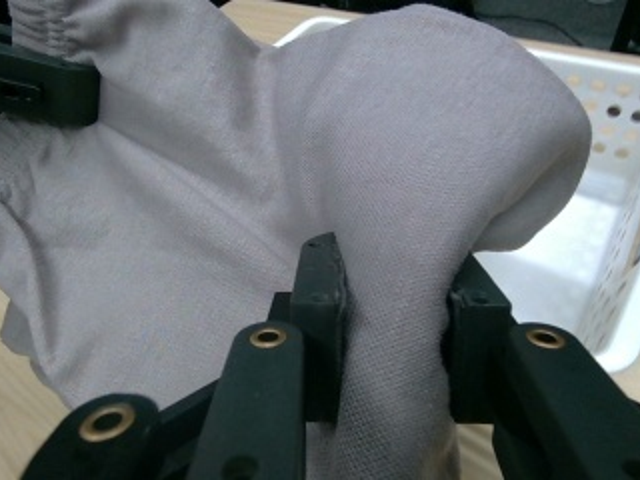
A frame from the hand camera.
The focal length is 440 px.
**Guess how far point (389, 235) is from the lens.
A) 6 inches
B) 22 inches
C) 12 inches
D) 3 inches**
D)

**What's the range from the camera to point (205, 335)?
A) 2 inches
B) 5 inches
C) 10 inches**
B)

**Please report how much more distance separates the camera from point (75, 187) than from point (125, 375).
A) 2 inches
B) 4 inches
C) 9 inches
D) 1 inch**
A)

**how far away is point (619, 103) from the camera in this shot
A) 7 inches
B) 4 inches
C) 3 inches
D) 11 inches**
D)

